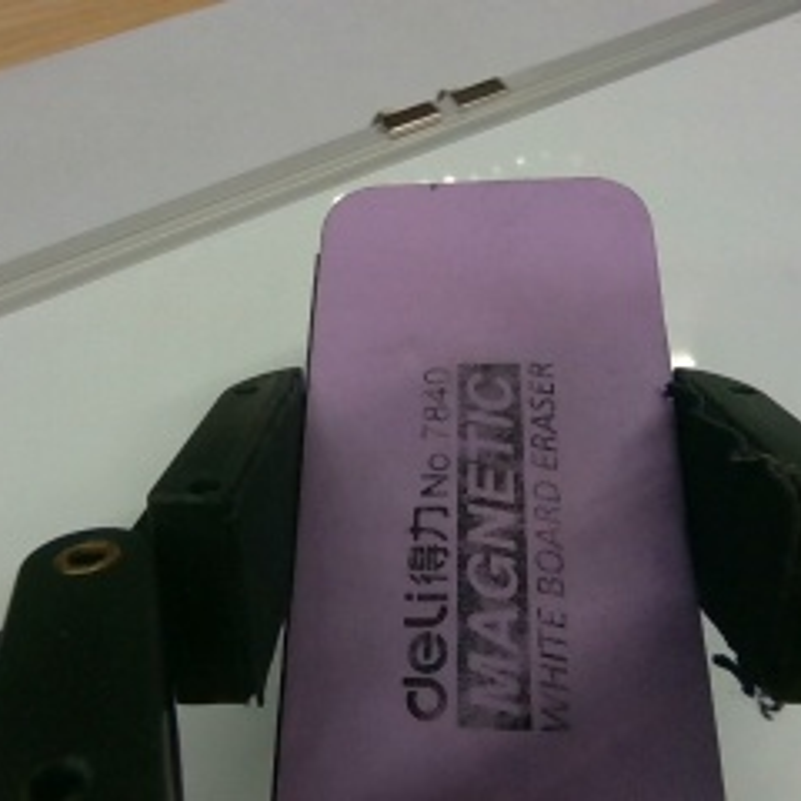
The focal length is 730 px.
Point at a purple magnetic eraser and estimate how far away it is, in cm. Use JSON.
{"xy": [498, 659], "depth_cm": 7.8}
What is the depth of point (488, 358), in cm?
9.3
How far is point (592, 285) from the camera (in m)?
0.098
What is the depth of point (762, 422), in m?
0.079
